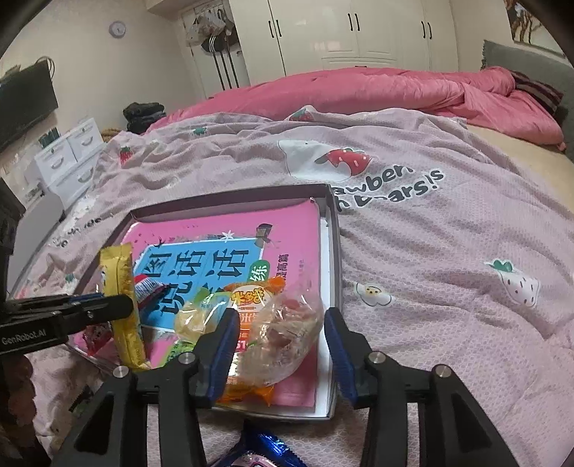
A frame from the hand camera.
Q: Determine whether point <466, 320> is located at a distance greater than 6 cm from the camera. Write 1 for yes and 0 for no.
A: 1
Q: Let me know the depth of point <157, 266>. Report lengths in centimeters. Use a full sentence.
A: In this image, the depth of point <157, 266> is roughly 23.8 cm.
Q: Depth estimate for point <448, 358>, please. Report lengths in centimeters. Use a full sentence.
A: The z-distance from the camera to point <448, 358> is 11.1 cm.
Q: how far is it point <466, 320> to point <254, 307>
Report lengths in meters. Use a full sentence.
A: distance from point <466, 320> to point <254, 307> is roughly 0.163 m
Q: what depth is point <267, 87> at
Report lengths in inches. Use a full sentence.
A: The camera is separated from point <267, 87> by 25.4 in.
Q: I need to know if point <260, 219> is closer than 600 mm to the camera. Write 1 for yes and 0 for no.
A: 1
